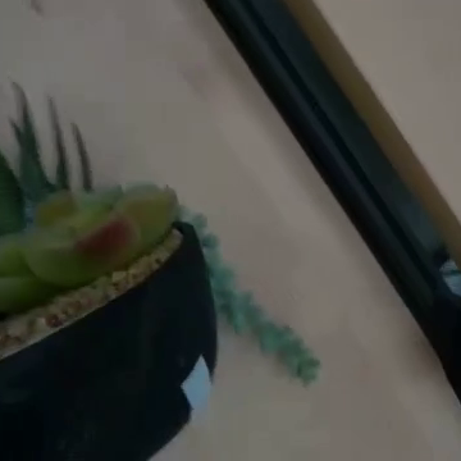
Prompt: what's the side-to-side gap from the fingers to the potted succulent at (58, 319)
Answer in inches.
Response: Just about 2 inches left.

